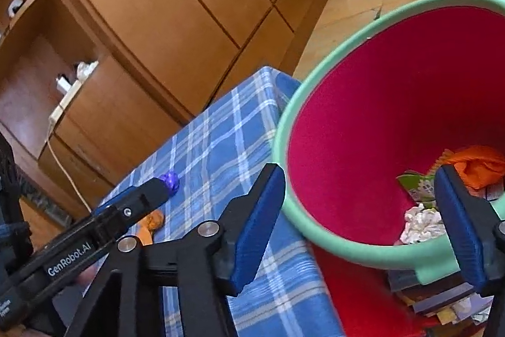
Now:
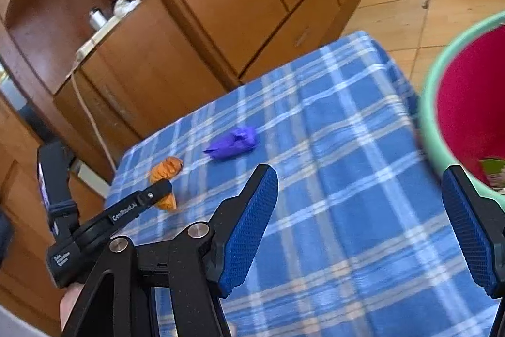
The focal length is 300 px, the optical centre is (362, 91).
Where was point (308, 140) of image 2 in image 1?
[209, 180]
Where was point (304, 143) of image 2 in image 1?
[207, 183]
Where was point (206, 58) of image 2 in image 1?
[165, 107]
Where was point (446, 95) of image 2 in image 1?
[310, 125]
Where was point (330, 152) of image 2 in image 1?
[221, 190]
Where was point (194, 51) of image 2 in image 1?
[154, 102]
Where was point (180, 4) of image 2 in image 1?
[132, 60]
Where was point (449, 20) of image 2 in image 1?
hidden
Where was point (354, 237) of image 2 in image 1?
hidden
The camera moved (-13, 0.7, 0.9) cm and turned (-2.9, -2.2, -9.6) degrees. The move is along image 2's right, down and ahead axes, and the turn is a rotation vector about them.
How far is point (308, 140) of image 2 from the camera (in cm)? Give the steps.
Match in image 1: (209, 180)
Lens distortion: too large to triangulate
Estimated depth ≈ 32.6 cm
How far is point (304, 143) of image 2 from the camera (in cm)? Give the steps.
Match in image 1: (207, 183)
Lens distortion: too large to triangulate
Estimated depth ≈ 32.6 cm
